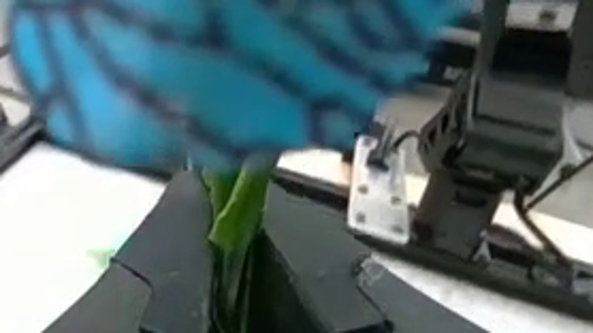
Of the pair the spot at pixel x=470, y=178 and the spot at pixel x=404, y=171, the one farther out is the spot at pixel x=404, y=171.
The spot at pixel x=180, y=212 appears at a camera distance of 88 millimetres.
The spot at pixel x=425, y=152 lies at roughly 591 millimetres from the camera.
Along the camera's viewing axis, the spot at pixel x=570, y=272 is 610 millimetres out.
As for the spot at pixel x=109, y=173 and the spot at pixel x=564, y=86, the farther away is the spot at pixel x=109, y=173.
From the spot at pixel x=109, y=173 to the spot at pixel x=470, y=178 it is 293 millimetres.
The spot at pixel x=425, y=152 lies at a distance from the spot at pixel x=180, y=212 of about 516 millimetres.
